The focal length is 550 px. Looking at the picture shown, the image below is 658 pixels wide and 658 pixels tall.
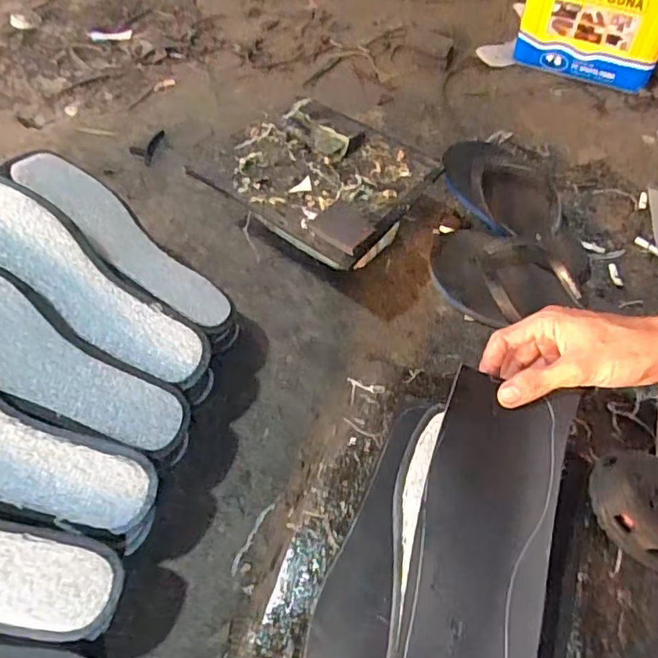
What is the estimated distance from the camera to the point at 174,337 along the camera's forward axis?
51.6cm

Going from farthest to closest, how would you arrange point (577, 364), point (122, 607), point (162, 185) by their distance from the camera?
point (162, 185)
point (122, 607)
point (577, 364)

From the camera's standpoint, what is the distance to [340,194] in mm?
595

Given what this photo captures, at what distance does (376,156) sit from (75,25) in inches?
26.00

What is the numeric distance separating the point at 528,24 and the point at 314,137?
0.514 metres

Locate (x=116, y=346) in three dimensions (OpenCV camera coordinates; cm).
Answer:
(-17.8, 1.4, 50.2)

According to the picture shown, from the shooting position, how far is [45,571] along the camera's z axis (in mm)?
415

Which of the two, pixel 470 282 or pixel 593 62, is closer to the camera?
pixel 470 282

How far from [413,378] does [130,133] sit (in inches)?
22.13

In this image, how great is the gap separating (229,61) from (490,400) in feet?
2.404

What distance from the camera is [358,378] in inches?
21.36

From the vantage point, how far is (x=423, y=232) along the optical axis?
0.702 m

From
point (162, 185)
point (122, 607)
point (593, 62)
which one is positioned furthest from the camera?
point (593, 62)

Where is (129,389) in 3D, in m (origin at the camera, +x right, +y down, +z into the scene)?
(-0.162, 0.049, 0.485)

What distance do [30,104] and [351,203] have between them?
563 millimetres

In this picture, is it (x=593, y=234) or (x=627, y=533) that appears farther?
(x=593, y=234)

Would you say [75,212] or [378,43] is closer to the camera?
[75,212]

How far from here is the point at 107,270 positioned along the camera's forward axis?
1.678 feet

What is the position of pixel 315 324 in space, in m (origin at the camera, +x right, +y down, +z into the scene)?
(-0.011, -0.006, 0.630)

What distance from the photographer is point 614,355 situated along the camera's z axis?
399mm

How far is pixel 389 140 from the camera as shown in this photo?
0.636 metres

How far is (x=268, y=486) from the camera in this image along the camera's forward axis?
0.535 metres
